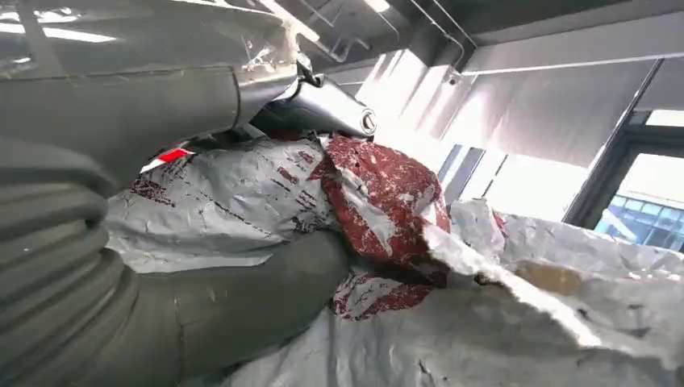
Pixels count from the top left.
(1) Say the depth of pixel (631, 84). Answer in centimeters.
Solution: 209.9 cm
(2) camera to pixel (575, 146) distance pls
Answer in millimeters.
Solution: 2256 mm
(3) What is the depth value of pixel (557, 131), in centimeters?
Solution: 238.4 cm
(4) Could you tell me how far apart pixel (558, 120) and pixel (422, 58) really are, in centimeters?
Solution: 153.3 cm
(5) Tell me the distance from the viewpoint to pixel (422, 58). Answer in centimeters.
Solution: 345.3 cm
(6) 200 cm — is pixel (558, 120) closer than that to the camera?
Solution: no
